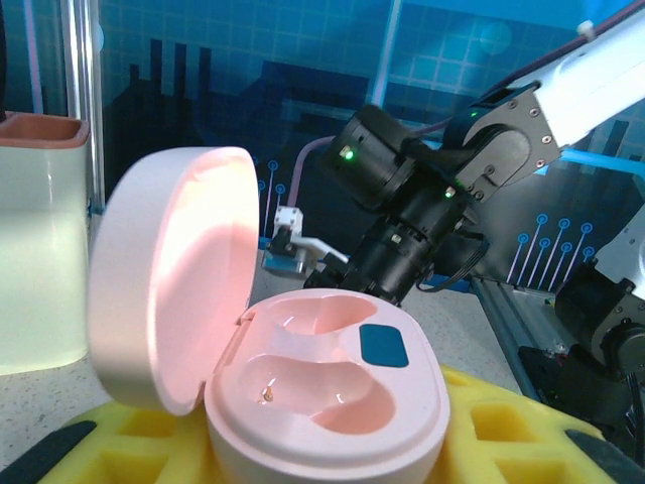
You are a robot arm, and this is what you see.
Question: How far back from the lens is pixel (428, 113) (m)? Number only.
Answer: 0.622

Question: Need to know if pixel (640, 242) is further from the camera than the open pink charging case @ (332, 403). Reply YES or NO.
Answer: YES

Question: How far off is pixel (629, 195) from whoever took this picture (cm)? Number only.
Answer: 61.6

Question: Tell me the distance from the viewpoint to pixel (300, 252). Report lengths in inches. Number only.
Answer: 13.1

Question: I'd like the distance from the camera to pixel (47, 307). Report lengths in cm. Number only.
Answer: 32.3

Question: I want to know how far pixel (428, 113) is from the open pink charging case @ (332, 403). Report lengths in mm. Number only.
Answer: 629

